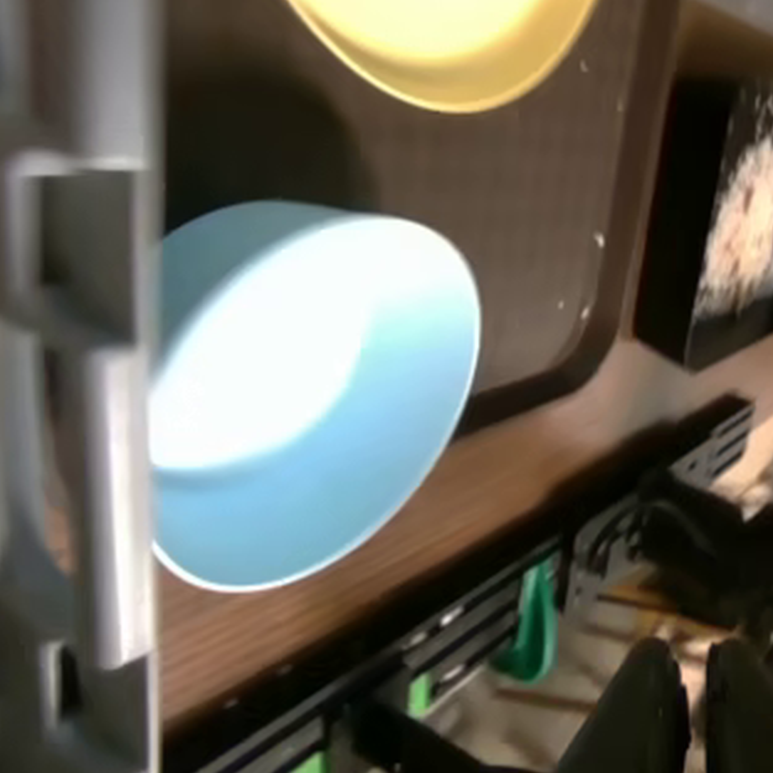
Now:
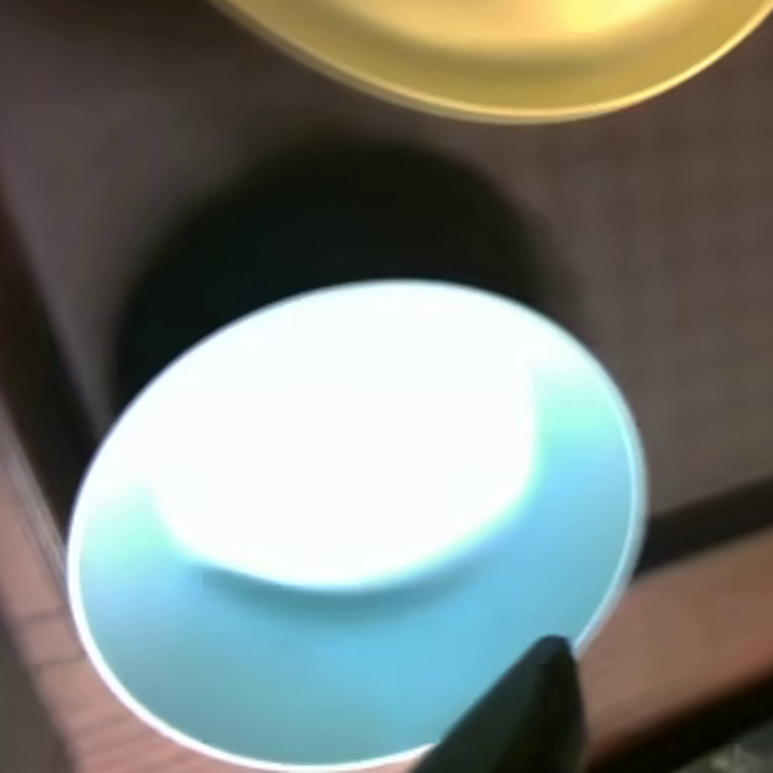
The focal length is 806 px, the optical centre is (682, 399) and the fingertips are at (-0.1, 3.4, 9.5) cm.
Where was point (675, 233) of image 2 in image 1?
[460, 202]
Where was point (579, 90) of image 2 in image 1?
[433, 93]
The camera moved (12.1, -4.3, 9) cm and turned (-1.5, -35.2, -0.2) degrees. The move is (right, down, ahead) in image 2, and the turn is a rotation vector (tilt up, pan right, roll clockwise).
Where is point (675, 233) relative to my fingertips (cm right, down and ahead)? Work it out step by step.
In image 1: (460, 202)
Lens distortion: small
With the camera's turn undone = (460, 202) rotated by (1.5, 35.2, 0.2) degrees = (973, 174)
Shift in x = 973 − 675 = 298 px
Pixels from centre = 973 − 682 = 291 px
Depth = (focal length × move right − pixels from centre × move ahead) / shift = (806 × 12.1 − 291 × 9) / 298 = (9752.6 − 2619) / 298 = 7133.6 / 298 = 23.9 cm
Right of the camera = (x − centre x) × depth / focal length = (675 − 682) × 23.9 / 806 = -0.2 cm
Down from the camera = (y − centre y) × depth / focal length = (233 − 399) × 23.9 / 806 = -4.9 cm
Offset = (right, down, depth) − fingertips = (-0.2, -4.9, 23.9) − (-0.1, 3.4, 9.5) = (-0.1, -8.3, 14.4) cm
If I closed now, would that point be between the fingertips? no
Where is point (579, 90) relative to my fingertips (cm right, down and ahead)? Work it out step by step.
In image 1: (433, 93)
Lens distortion: small
With the camera's turn undone = (433, 93) rotated by (1.5, 35.2, 0.2) degrees = (946, 66)
Shift in x = 946 − 579 = 367 px
Pixels from centre = 946 − 682 = 264 px
Depth = (focal length × move right − pixels from centre × move ahead) / shift = (806 × 12.1 − 264 × 9) / 367 = (9752.6 − 2376) / 367 = 7376.6 / 367 = 20.1 cm
Right of the camera = (x − centre x) × depth / focal length = (579 − 682) × 20.1 / 806 = -2.6 cm
Down from the camera = (y − centre y) × depth / focal length = (90 − 399) × 20.1 / 806 = -7.7 cm
Offset = (right, down, depth) − fingertips = (-2.6, -7.7, 20.1) − (-0.1, 3.4, 9.5) = (-2.5, -11.1, 10.6) cm
If I closed now, would that point be between the fingertips? no
